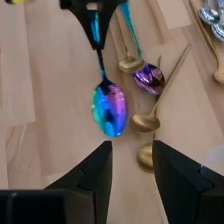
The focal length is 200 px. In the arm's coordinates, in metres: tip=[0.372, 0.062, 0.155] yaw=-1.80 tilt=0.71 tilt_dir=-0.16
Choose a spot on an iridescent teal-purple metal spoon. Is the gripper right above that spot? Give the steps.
Iridescent teal-purple metal spoon: at (109, 109)
Where the gripper would land: (131, 171)
Error right in the picture ≈ -0.028 m
Error up in the picture ≈ 0.076 m
Picture right, in the arm's axes = (cos(yaw), sin(yaw)) = (cos(-1.80), sin(-1.80)) = (-0.227, -0.974)
Picture up, in the arm's axes = (-sin(yaw), cos(yaw)) = (0.974, -0.227)
Move = error right * picture right + error up * picture up = -0.028 * (-0.227, -0.974) + 0.076 * (0.974, -0.227) = (0.080, 0.010) m
Goal = tip + move = (0.372, 0.062) + (0.080, 0.010) = (0.452, 0.072) m
Length of the move = sqrt(0.080^2 + 0.010^2) = 0.081 m
Lined up (within 0.02 m)? 0.081 >= 0.02, so no
